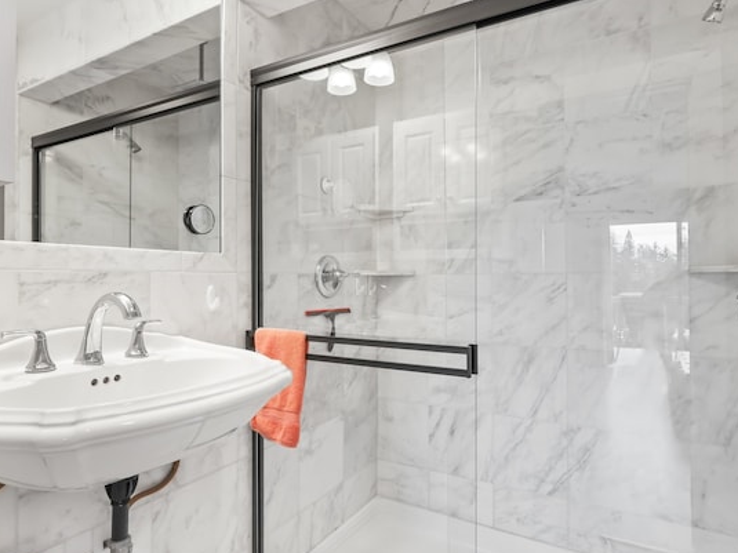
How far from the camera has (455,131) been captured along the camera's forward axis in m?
1.37

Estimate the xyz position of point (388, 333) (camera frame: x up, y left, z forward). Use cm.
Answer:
(-17, -6, 141)

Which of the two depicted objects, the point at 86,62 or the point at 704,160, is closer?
the point at 86,62

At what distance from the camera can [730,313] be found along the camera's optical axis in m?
1.48

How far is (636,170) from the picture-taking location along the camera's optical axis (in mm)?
1697

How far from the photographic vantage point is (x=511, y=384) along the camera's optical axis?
6.34 ft

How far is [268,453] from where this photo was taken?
5.32 ft

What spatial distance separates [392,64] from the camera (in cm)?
143

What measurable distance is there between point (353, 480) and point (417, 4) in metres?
1.91

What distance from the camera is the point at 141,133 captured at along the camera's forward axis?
1373 mm

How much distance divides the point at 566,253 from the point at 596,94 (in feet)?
1.92

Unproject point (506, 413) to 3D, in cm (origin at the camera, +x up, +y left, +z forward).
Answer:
(-55, -56, 193)

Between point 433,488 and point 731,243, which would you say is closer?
point 731,243

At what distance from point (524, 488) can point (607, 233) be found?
3.42 feet

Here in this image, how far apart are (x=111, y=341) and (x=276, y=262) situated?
1.90 ft

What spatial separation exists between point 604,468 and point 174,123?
1905 millimetres

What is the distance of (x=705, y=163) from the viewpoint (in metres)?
1.56

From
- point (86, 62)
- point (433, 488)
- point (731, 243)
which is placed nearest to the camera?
point (86, 62)

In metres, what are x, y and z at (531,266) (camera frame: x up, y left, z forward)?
(0.04, -0.64, 1.88)

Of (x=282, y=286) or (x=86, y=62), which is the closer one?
(x=86, y=62)

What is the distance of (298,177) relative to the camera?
1.61m

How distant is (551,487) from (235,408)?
1.50 m

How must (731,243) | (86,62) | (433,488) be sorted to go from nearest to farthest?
(86,62) < (731,243) < (433,488)
